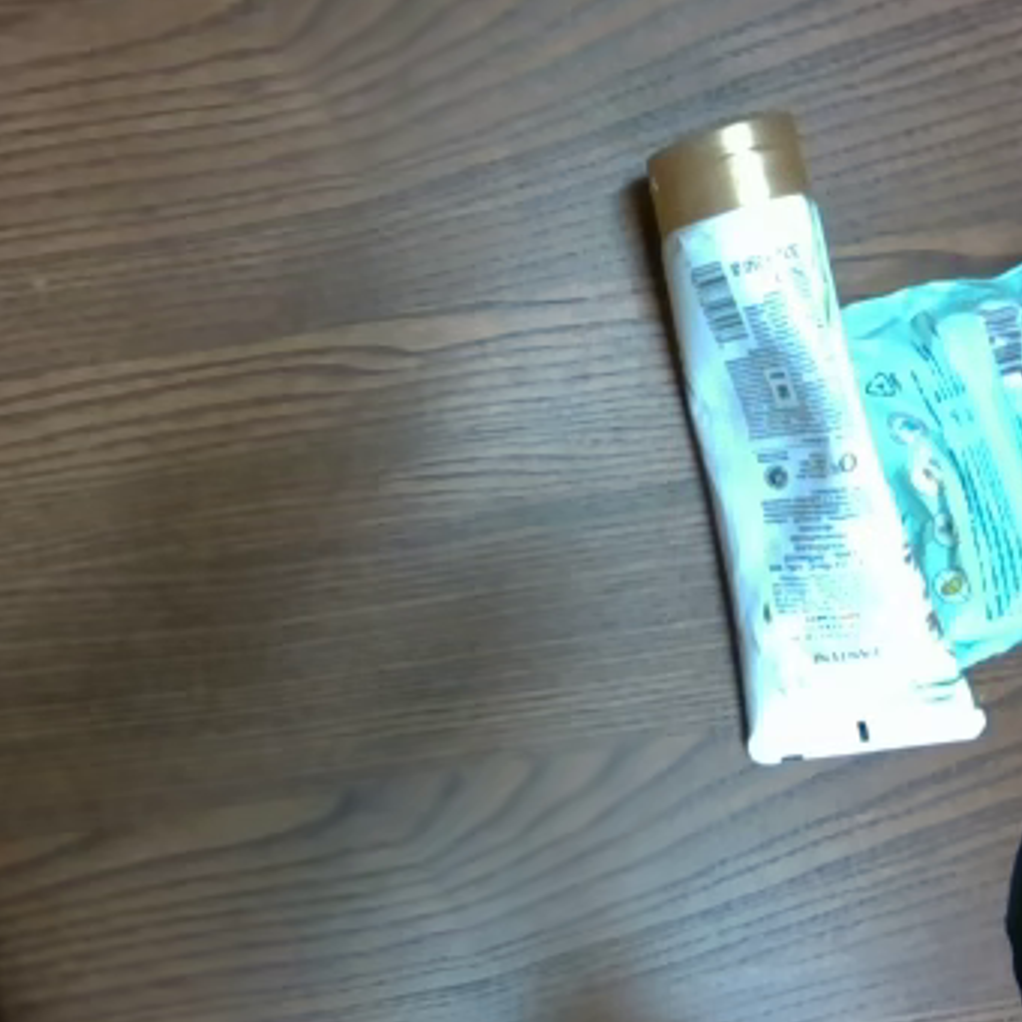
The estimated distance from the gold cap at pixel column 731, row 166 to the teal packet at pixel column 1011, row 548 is 6.1 inches.
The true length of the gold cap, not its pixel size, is 1.8 inches.
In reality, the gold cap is 0.9 inches wide.
